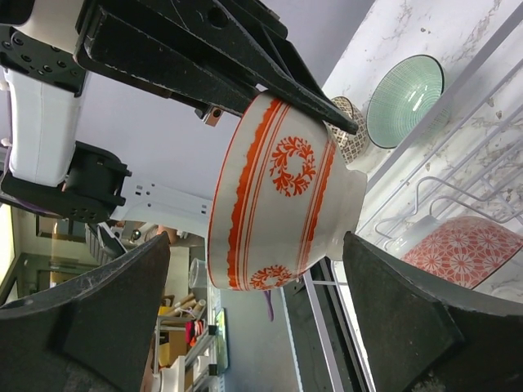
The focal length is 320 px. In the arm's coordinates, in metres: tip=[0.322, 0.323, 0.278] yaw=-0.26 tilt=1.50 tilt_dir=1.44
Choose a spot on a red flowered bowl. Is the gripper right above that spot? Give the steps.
Red flowered bowl: at (469, 247)
Going straight down, the gripper lands: right of the image
Gap right in the image ≈ 0.010 m, after correcting for the viewing angle (in raw pixels, the point is left of the landing spot)
Gap up in the image ≈ 0.023 m
Image right, in the arm's axes = (cos(yaw), sin(yaw)) = (cos(-0.26), sin(-0.26)) = (0.966, -0.257)
Image up, in the arm's axes = (-sin(yaw), cos(yaw)) = (0.257, 0.966)
Move = gap right * image right + gap up * image up = 0.010 * (0.966, -0.257) + 0.023 * (0.257, 0.966) = (0.016, 0.020) m
Target = tip + move = (0.322, 0.323) + (0.016, 0.020) = (0.338, 0.343) m
Distance to move = sqrt(0.016^2 + 0.020^2) = 0.026 m
Lined up (within 0.02 m)? 0.026 >= 0.02, so no
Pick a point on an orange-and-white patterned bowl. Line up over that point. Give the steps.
Orange-and-white patterned bowl: at (288, 203)
Going straight down, the gripper lands: right of the image
Gap right in the image ≈ 0.022 m, after correcting for the viewing angle (in raw pixels, the point is left of the landing spot)
Gap up in the image ≈ 0.010 m
Image right, in the arm's axes = (cos(yaw), sin(yaw)) = (cos(-0.26), sin(-0.26)) = (0.966, -0.257)
Image up, in the arm's axes = (-sin(yaw), cos(yaw)) = (0.257, 0.966)
Move = gap right * image right + gap up * image up = 0.022 * (0.966, -0.257) + 0.010 * (0.257, 0.966) = (0.024, 0.004) m
Target = tip + move = (0.322, 0.323) + (0.024, 0.004) = (0.346, 0.327) m
Distance to move = sqrt(0.024^2 + 0.004^2) = 0.024 m
Lined up before moving (within 0.02 m)? 0.024 >= 0.02, so no
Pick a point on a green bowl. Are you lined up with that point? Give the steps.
Green bowl: at (405, 94)
Going straight down, the gripper lands: right of the image
Gap right in the image ≈ -0.035 m
Gap up in the image ≈ 0.270 m
Image right, in the arm's axes = (cos(yaw), sin(yaw)) = (cos(-0.26), sin(-0.26)) = (0.966, -0.257)
Image up, in the arm's axes = (-sin(yaw), cos(yaw)) = (0.257, 0.966)
Move = gap right * image right + gap up * image up = -0.035 * (0.966, -0.257) + 0.270 * (0.257, 0.966) = (0.036, 0.270) m
Target = tip + move = (0.322, 0.323) + (0.036, 0.270) = (0.358, 0.593) m
Distance to move = sqrt(0.036^2 + 0.270^2) = 0.272 m
Lined up (within 0.02 m)? 0.272 >= 0.02, so no
